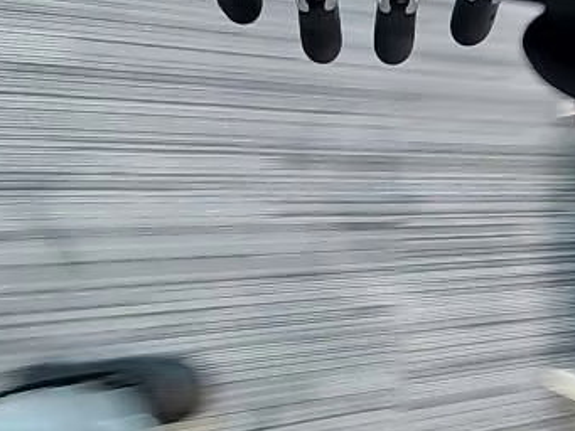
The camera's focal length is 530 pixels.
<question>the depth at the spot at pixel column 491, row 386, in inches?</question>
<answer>Somewhere near 26.8 inches.</answer>
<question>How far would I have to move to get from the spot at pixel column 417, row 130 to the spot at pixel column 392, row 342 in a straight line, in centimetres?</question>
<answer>About 26.5 centimetres apart.</answer>
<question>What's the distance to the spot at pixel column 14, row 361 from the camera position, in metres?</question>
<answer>Depth: 0.556 metres.</answer>
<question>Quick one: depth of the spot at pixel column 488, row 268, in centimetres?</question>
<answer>Depth: 67.5 centimetres.</answer>
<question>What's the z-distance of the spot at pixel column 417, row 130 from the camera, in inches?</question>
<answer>It's about 25.4 inches away.</answer>
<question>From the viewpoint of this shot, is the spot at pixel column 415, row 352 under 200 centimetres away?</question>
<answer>yes</answer>
